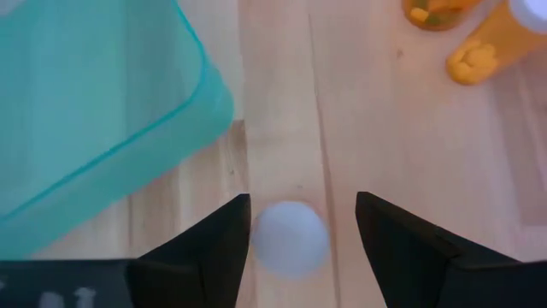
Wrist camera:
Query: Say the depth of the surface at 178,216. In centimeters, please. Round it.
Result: 17 centimetres
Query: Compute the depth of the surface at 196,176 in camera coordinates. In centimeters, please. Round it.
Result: 17 centimetres
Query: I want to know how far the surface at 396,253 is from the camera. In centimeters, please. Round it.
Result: 8 centimetres
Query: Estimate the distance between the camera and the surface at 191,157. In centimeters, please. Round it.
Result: 17 centimetres
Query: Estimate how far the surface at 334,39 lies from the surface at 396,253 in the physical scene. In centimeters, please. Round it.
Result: 13 centimetres
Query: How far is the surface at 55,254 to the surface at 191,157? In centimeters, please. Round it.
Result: 11 centimetres
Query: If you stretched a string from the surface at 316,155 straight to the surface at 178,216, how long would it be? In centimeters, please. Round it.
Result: 9 centimetres
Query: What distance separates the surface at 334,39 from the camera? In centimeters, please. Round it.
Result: 16 centimetres
